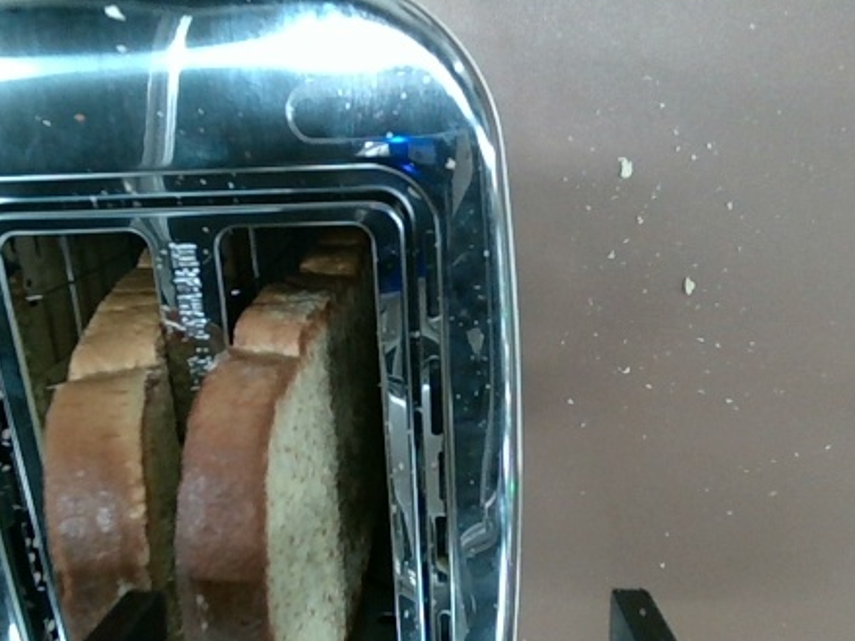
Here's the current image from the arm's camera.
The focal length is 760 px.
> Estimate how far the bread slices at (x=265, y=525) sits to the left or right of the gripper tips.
24 millimeters left to line up with the bread slices at (x=265, y=525).
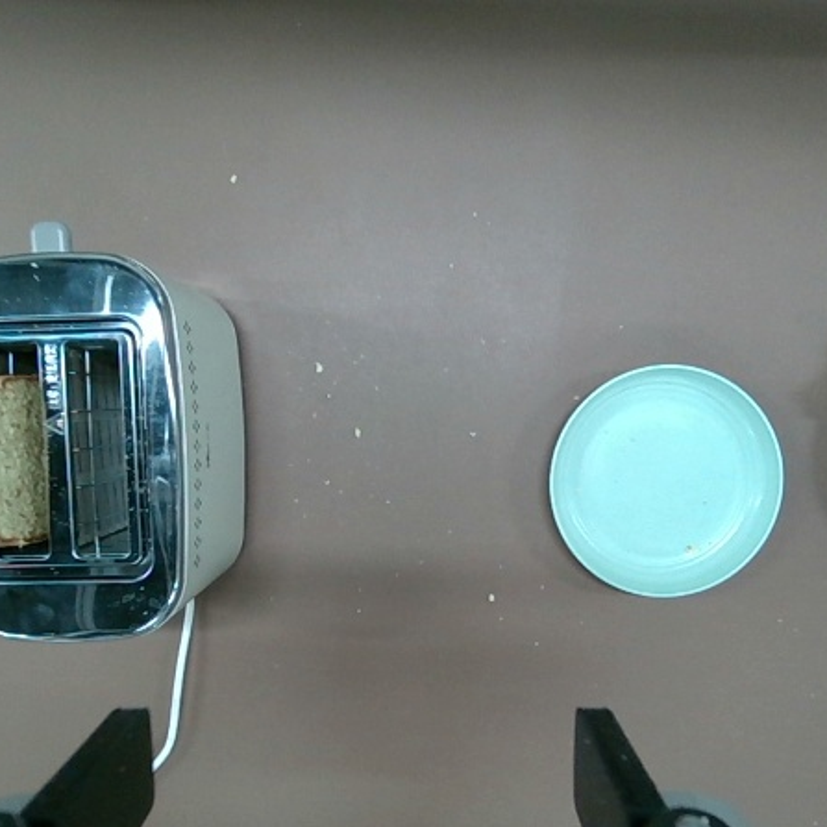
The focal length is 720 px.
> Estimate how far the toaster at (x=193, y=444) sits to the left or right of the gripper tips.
135 millimeters left to line up with the toaster at (x=193, y=444).
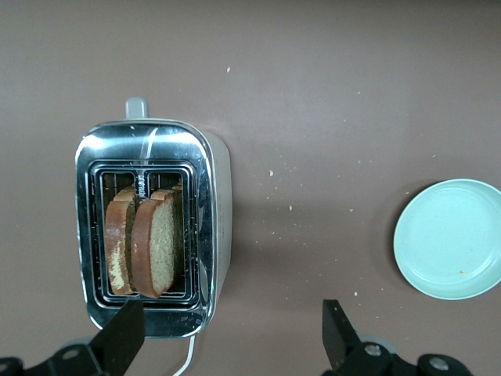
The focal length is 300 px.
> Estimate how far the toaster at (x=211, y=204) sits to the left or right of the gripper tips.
34 millimeters left to line up with the toaster at (x=211, y=204).
